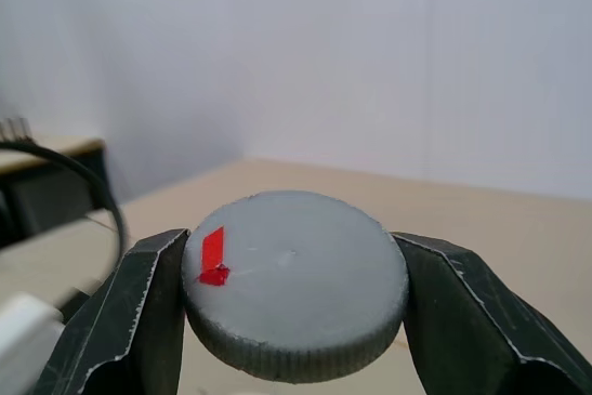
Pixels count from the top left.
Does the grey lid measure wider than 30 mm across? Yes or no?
yes
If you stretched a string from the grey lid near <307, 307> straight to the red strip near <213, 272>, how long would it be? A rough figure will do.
20 mm
